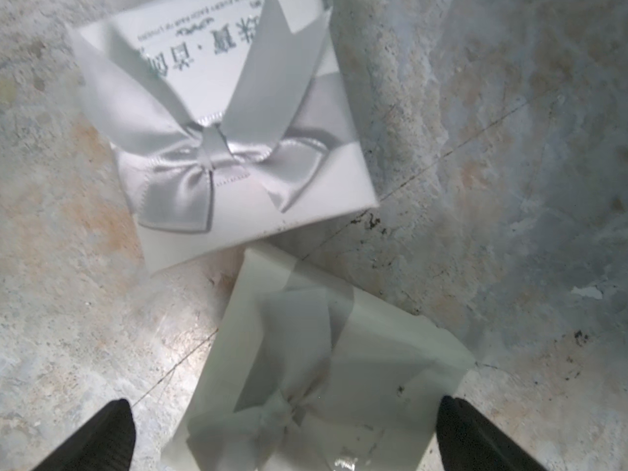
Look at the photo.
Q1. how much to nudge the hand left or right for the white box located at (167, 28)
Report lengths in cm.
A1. Left: 3.4cm.

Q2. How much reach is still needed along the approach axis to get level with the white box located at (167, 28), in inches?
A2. 1.9in.

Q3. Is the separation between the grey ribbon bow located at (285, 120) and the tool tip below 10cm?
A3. Yes.

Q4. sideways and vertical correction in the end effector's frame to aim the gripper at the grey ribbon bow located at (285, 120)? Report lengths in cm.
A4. Right: 0.1cm / up: 7.2cm.

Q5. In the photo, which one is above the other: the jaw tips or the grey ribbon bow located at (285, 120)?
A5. The grey ribbon bow located at (285, 120).

